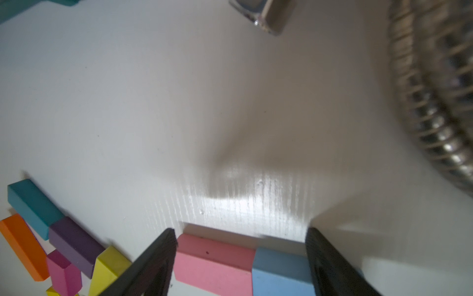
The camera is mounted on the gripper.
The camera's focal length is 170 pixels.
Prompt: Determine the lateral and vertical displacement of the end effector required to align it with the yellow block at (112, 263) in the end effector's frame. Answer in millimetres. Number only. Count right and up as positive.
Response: (-117, -73)

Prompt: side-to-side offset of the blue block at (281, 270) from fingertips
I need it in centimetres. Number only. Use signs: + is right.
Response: +2.5

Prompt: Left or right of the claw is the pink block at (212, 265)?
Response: left

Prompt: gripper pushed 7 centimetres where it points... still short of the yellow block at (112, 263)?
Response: no

